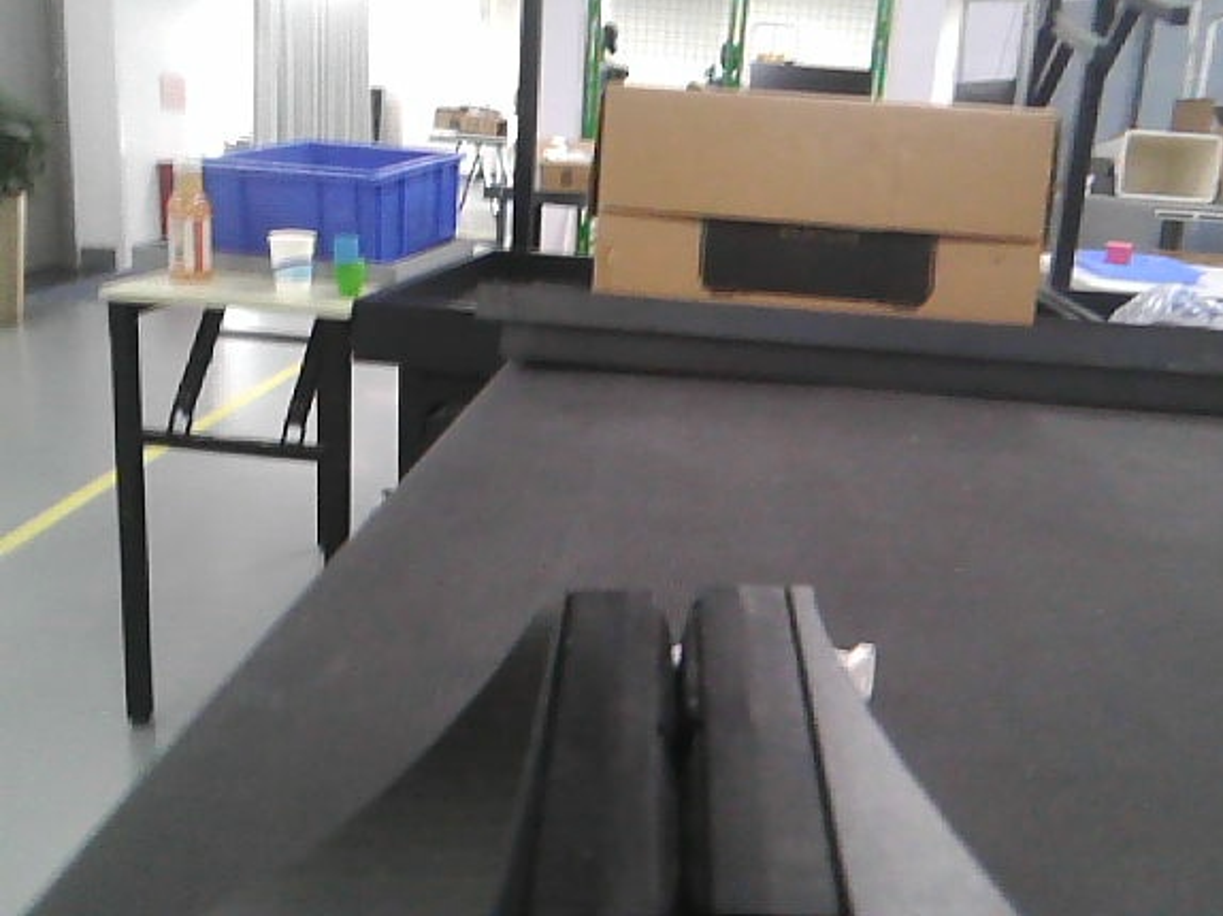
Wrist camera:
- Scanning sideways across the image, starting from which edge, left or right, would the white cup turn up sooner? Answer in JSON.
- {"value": "left"}
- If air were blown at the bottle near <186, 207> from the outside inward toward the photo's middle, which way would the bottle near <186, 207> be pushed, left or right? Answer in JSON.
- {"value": "right"}
